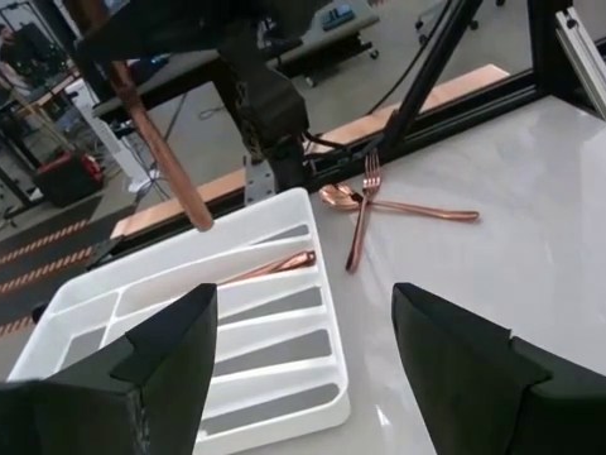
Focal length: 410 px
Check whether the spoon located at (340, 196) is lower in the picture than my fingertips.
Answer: no
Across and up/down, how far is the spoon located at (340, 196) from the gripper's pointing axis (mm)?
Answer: right: 73 mm; down: 83 mm
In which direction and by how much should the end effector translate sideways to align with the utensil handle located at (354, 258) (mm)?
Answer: right: 75 mm
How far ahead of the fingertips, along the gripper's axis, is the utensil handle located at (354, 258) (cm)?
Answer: 31.6 cm
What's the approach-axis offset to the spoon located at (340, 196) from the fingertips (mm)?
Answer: 420 mm
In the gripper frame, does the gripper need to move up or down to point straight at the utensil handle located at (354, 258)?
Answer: down
